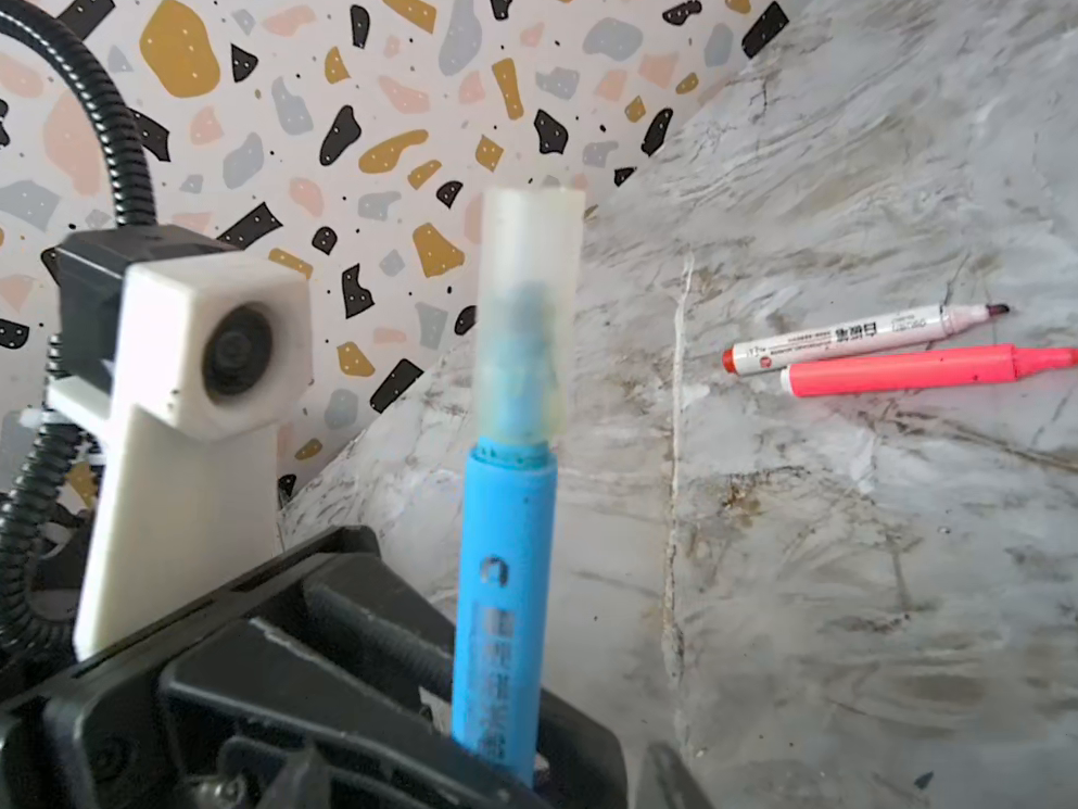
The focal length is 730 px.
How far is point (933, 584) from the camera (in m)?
0.277
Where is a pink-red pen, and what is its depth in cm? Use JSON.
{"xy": [1000, 363], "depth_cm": 30.8}
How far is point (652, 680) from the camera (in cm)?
31.7
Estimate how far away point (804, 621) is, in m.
0.296
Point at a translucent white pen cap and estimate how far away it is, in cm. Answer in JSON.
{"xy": [530, 218], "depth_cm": 10.3}
